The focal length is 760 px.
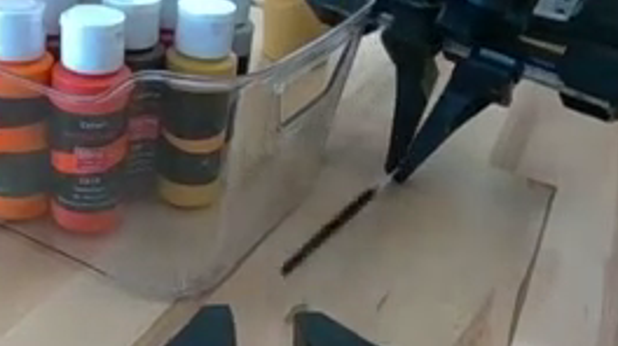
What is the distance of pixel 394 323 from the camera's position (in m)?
0.34

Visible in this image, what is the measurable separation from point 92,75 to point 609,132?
39.2 cm

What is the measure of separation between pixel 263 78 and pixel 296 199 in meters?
0.11

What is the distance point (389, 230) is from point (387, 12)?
4.98 inches

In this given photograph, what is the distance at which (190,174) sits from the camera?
0.34m

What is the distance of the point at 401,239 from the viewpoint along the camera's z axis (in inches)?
15.75

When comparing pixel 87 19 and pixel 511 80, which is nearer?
pixel 87 19

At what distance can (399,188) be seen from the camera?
0.45 metres

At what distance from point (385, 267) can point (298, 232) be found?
47 millimetres

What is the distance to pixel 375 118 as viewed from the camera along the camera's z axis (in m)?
0.52

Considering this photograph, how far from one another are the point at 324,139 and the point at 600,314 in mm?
161

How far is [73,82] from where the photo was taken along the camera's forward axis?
314 millimetres

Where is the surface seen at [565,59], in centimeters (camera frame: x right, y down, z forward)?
(13.0, -5.8, 41.9)

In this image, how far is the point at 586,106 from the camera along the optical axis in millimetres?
428

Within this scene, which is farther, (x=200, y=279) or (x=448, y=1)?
(x=448, y=1)

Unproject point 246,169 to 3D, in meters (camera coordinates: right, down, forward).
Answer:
(-0.030, -0.001, 0.354)

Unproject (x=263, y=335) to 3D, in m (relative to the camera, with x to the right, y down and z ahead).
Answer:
(-0.020, 0.067, 0.312)

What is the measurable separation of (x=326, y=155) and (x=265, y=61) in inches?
4.04

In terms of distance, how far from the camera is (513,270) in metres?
0.39

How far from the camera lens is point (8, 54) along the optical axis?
0.31 meters
